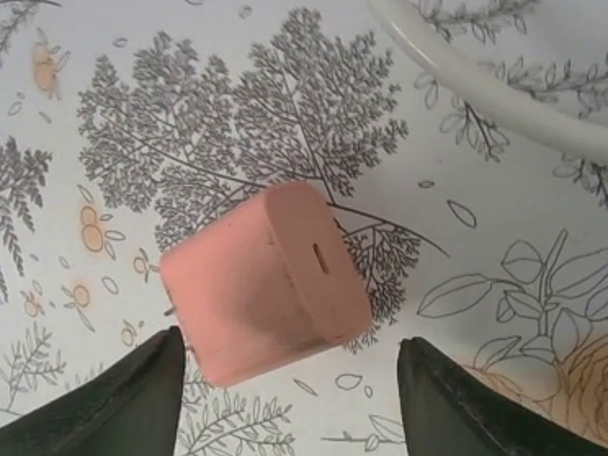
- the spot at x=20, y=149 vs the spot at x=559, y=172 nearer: spot at x=559, y=172
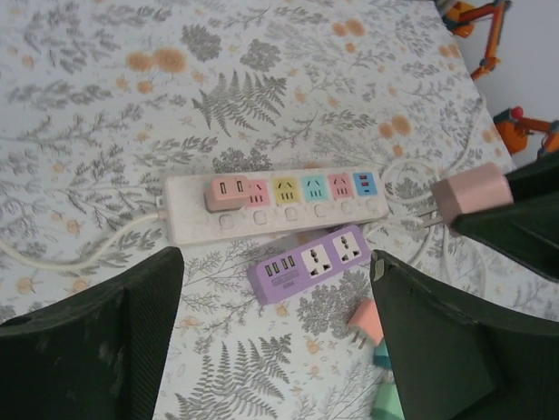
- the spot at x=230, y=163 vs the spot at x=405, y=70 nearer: spot at x=230, y=163
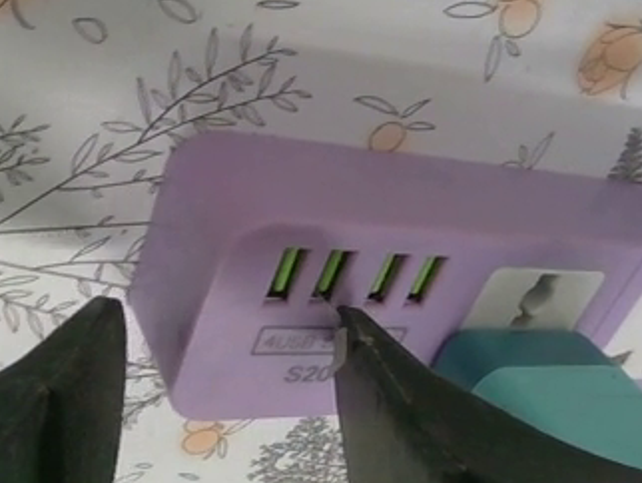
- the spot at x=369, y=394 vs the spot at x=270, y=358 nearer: spot at x=369, y=394
